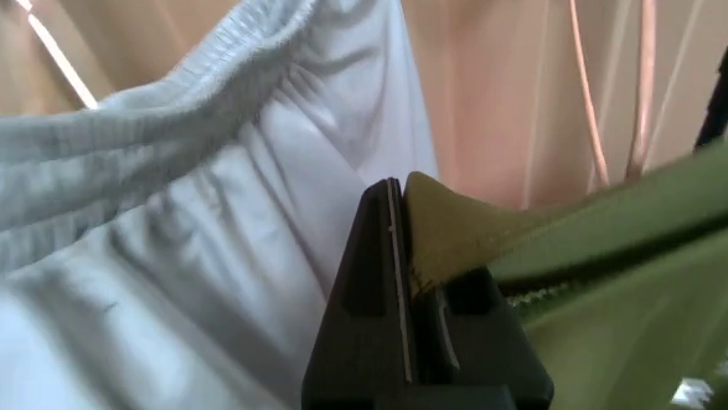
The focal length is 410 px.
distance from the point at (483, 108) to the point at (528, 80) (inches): 3
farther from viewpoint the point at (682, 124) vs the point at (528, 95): point at (682, 124)
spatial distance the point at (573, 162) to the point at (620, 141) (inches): 4
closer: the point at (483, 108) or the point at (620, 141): point at (483, 108)
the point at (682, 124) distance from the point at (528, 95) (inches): 15
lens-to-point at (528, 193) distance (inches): 29
